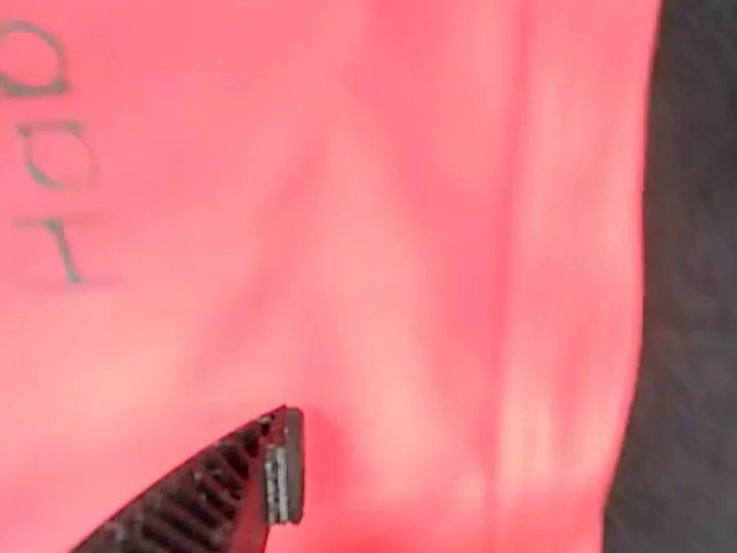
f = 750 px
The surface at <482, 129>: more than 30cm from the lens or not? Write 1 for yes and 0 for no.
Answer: 0
